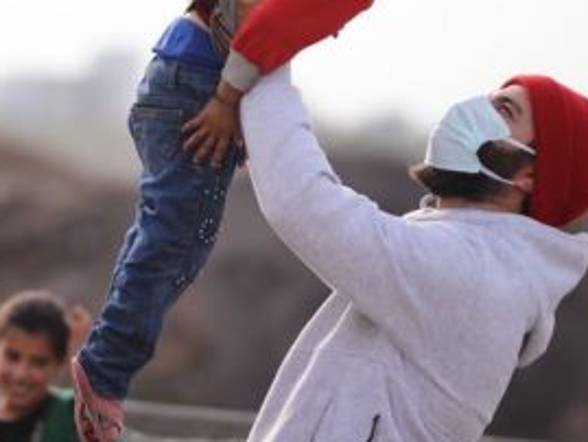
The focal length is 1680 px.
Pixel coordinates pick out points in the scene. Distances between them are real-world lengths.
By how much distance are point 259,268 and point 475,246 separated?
21.2m

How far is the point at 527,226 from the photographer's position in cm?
294

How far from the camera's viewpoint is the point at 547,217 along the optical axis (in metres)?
3.01

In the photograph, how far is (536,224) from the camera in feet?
9.68

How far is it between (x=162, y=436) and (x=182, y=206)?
2.95m

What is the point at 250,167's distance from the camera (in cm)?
287

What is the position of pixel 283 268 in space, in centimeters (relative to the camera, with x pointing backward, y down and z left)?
(-2405, 67, 16)

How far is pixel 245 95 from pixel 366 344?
18.6 inches

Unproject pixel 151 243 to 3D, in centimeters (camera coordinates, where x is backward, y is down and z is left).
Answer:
(-306, 4, 26)

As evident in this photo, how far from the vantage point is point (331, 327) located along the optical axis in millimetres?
2950

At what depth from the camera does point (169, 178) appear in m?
3.05

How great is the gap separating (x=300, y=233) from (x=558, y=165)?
1.65 ft

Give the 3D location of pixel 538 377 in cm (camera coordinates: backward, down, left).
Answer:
(-2295, 210, -329)

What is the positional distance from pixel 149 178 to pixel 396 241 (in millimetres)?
539

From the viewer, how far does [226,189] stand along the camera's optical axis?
123 inches

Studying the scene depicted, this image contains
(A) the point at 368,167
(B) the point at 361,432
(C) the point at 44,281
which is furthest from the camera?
(A) the point at 368,167

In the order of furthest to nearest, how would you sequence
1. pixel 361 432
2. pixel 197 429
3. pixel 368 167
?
1. pixel 368 167
2. pixel 197 429
3. pixel 361 432

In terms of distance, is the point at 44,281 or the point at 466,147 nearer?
the point at 466,147

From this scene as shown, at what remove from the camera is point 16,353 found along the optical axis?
4661 millimetres

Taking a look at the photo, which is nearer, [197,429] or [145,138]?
[145,138]

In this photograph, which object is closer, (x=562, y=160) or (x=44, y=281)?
(x=562, y=160)

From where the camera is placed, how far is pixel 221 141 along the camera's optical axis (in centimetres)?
299

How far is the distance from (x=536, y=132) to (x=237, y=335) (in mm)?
19976
